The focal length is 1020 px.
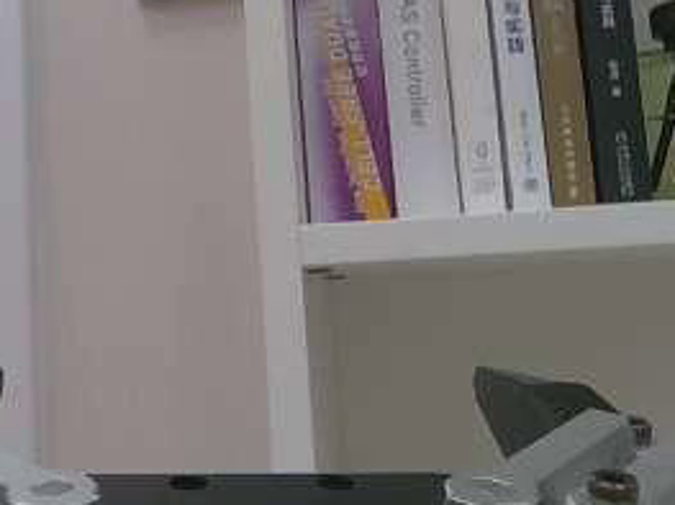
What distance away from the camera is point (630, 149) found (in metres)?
0.493

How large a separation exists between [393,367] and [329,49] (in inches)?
9.68

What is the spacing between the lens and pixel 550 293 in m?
0.673

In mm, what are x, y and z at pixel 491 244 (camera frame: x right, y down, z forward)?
(63, -4, 440)

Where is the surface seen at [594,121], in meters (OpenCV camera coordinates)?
(0.119, -0.063, 0.495)

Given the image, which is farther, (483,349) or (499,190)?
(483,349)

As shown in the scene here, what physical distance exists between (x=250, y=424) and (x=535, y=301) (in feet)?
0.662

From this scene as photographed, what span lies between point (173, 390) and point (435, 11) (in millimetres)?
325

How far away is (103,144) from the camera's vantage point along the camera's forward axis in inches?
27.49

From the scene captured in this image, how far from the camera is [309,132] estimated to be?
0.506 metres

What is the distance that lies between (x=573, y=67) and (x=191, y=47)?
0.987 feet

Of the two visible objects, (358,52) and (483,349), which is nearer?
(358,52)

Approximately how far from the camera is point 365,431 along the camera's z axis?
0.673 metres

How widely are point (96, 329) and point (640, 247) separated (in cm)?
38.5

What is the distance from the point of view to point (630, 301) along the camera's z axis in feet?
2.205

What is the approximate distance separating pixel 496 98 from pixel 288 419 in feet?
0.606

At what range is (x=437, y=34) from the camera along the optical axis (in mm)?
504

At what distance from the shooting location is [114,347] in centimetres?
69.2

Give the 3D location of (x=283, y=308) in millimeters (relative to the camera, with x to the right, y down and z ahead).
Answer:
(-25, 24, 442)

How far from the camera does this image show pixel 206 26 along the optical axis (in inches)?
27.51
